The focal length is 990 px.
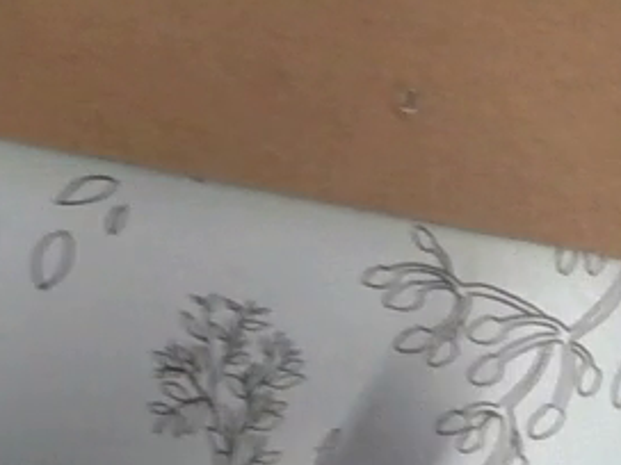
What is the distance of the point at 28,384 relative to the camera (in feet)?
0.358

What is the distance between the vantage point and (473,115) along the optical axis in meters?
0.128

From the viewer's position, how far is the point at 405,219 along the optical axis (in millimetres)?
126

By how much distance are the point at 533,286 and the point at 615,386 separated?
0.061 feet

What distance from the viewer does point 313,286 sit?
0.122 m

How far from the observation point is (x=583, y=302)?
13.6cm

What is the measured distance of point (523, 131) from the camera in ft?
0.428

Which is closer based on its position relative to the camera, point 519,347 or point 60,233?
point 60,233

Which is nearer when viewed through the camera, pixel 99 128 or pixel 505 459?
pixel 99 128

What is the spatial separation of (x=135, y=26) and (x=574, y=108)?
2.36 inches

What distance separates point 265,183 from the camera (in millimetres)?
117

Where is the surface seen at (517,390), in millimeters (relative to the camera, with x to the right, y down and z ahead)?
(27, 20, 132)

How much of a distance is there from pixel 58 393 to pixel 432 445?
0.155ft

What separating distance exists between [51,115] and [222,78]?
0.021 metres

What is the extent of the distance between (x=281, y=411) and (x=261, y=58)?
0.139 ft

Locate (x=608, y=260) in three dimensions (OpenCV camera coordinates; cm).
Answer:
(4.1, 0.4, 13.8)

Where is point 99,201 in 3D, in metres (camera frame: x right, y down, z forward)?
(-0.024, -0.004, 0.112)

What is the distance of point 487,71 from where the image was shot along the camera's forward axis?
12.9cm

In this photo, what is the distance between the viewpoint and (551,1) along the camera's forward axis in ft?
0.435
